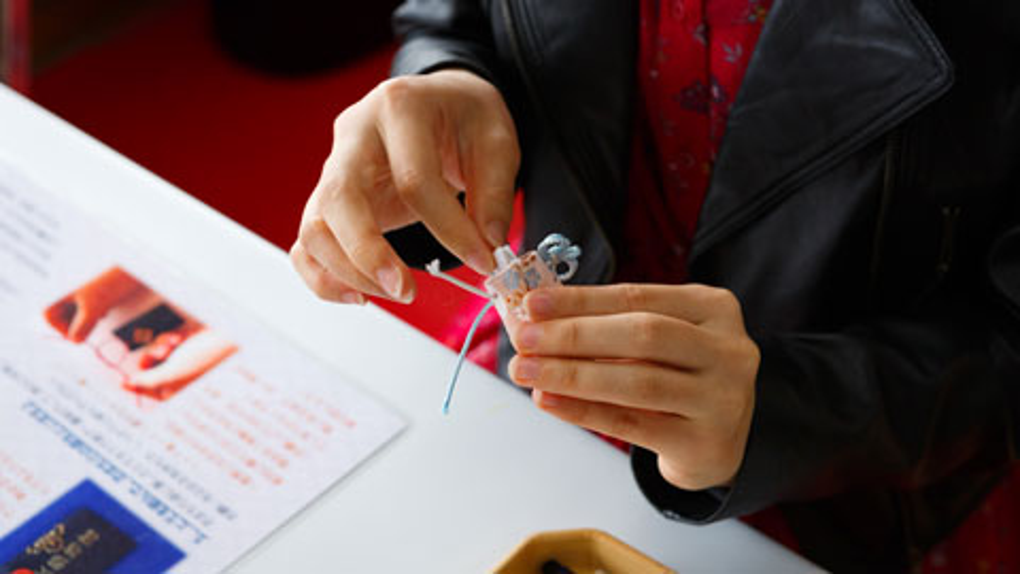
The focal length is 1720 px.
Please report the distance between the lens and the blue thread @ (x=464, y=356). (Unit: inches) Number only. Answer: 30.5
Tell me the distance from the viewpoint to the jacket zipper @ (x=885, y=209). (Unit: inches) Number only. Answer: 32.6
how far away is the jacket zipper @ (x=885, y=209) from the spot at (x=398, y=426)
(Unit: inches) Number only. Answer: 10.0
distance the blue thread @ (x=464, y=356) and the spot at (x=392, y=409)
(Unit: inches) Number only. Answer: 2.4
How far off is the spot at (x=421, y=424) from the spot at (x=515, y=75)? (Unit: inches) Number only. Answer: 8.3
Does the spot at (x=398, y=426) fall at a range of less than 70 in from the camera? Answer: yep
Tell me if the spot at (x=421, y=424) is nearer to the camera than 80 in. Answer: yep
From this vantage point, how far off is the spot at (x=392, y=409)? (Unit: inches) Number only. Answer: 32.2
